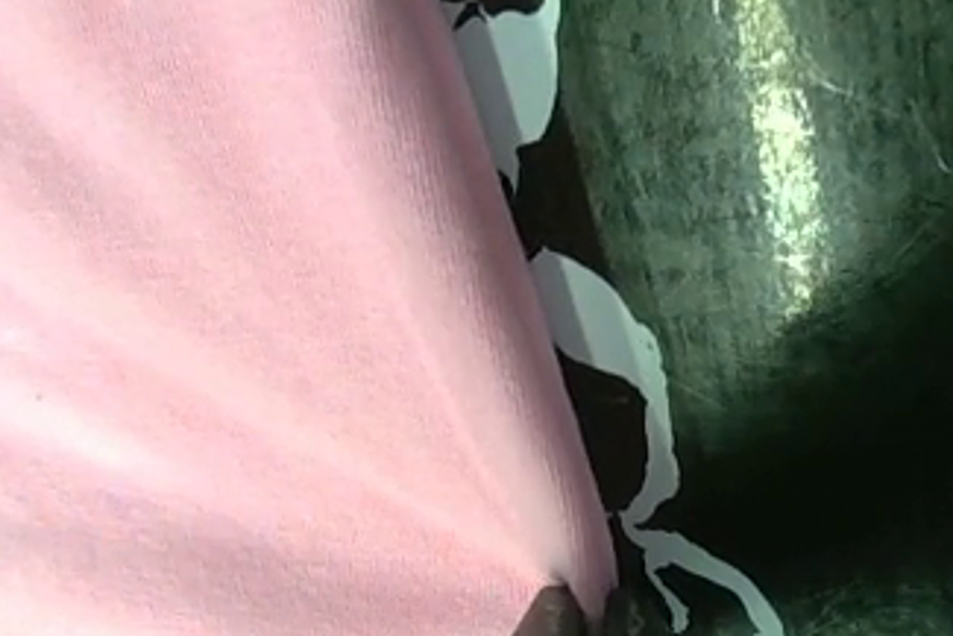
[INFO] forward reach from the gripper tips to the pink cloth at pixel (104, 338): 3.6cm.
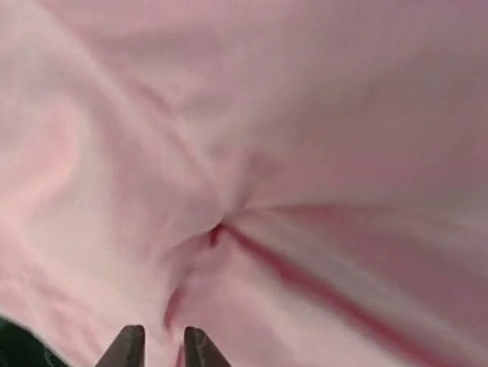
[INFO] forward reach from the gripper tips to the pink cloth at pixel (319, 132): 3.0cm.
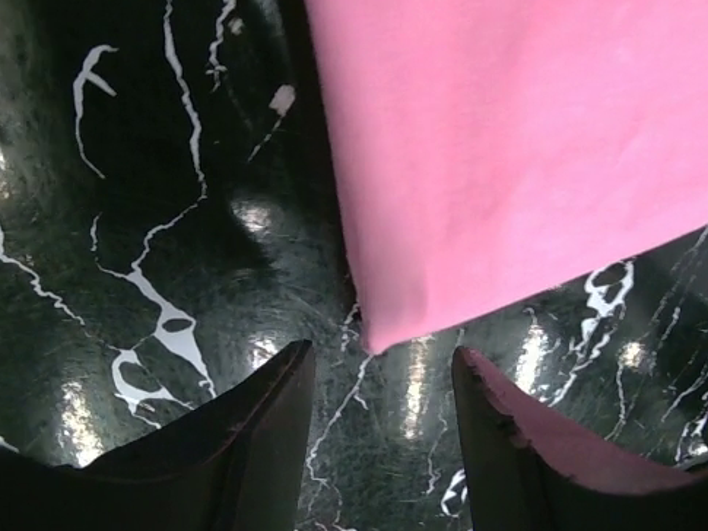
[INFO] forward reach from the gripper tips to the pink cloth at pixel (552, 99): 4.3cm.
